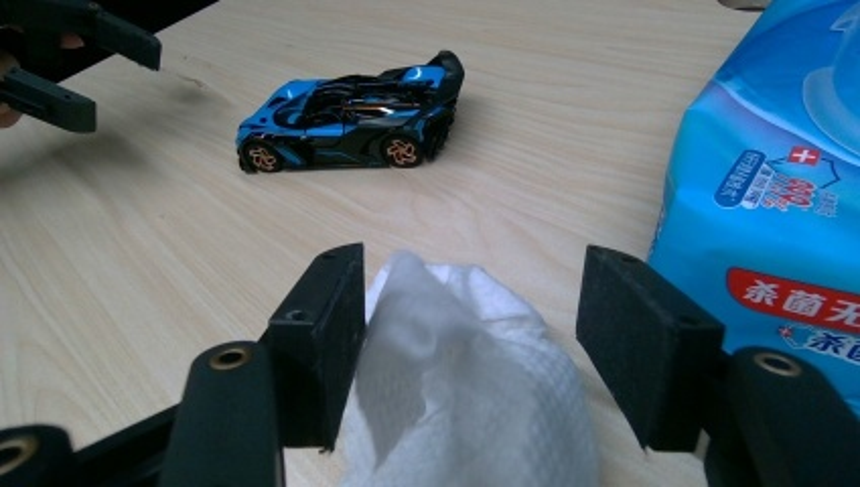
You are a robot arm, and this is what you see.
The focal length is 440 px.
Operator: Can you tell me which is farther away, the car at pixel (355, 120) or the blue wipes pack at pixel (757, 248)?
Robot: the car
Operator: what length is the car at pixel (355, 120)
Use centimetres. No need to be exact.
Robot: 13 centimetres
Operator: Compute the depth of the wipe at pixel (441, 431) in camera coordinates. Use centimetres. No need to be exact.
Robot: 9 centimetres
